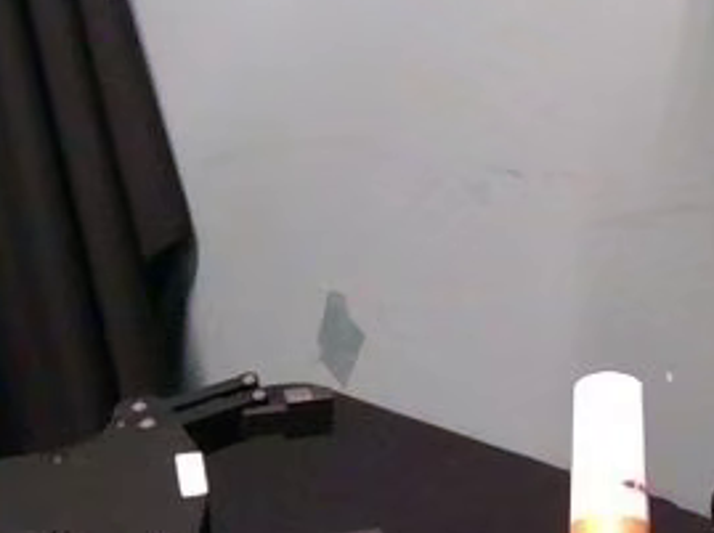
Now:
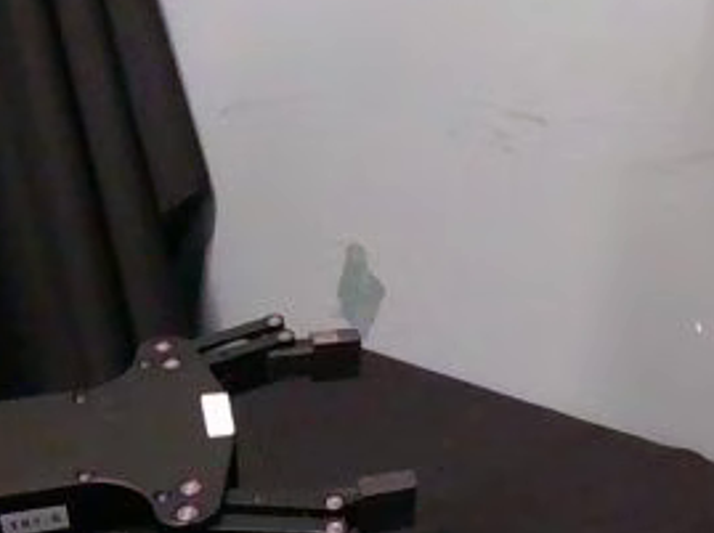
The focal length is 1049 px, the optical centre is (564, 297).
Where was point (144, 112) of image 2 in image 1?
[128, 159]
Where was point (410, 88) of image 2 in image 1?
[388, 140]
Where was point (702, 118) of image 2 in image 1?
[670, 174]
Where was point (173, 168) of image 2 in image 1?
[156, 214]
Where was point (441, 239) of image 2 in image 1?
[420, 288]
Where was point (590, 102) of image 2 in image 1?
[563, 157]
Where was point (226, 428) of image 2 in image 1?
[200, 487]
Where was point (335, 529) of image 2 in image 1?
out of view
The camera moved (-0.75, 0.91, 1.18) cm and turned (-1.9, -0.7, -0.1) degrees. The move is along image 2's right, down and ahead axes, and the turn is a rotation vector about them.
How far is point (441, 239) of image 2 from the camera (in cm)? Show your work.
Same point in image 1: (420, 288)
Lens distortion: small
Without the rotation = (420, 288) rotated by (1.9, 0.7, 0.1) degrees = (433, 253)
Shift in y = 253 - 239 = 14 px
Pixels from centre = 253 - 297 = -44 px
Depth = (focal length * move down - pixels from centre * move ahead) / shift = (1049 * 0.91 - (-44) * 1.18) / 14 = (954.59 - (-51.92)) / 14 = 1006.51 / 14 = 71.9 cm
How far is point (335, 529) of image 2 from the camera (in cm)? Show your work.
Same point in image 1: out of view, so can't triangulate
Depth ≈ 31.1 cm
